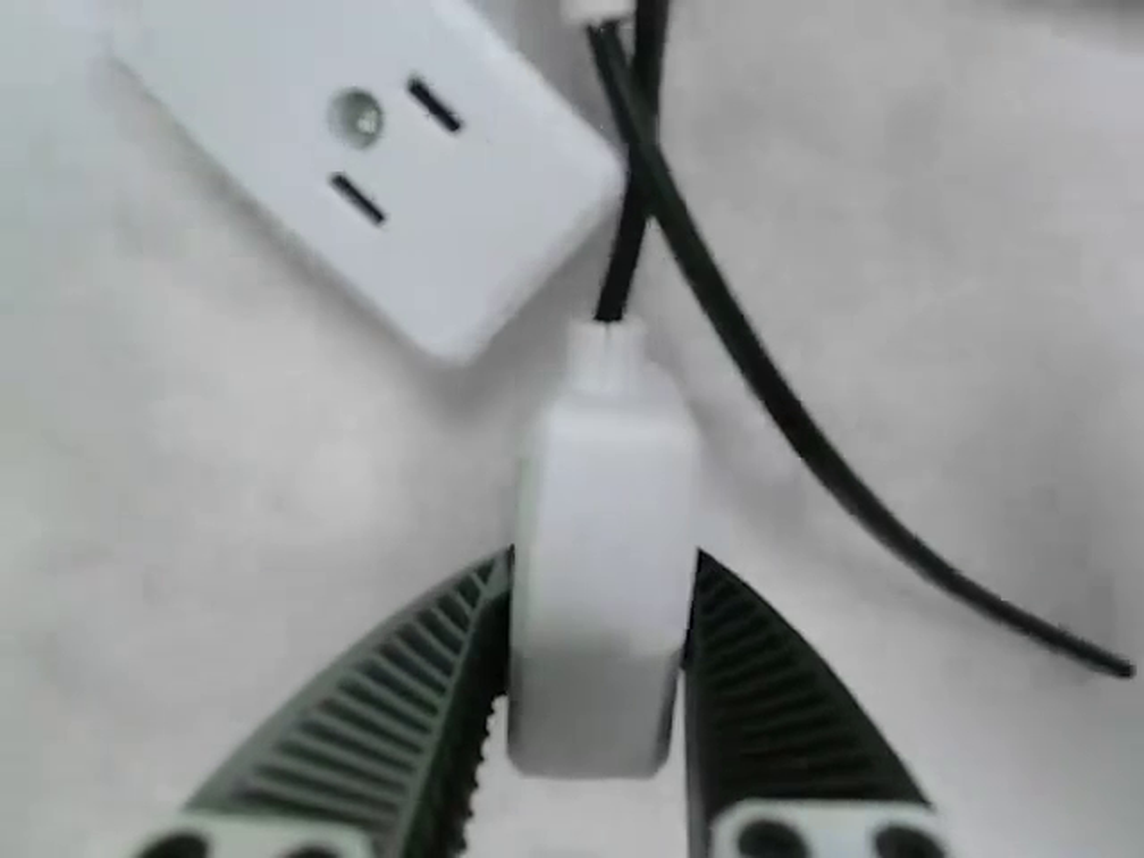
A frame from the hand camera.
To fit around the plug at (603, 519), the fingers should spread 2 cm.
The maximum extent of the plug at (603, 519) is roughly 6 cm.
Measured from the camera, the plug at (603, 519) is 9 cm away.
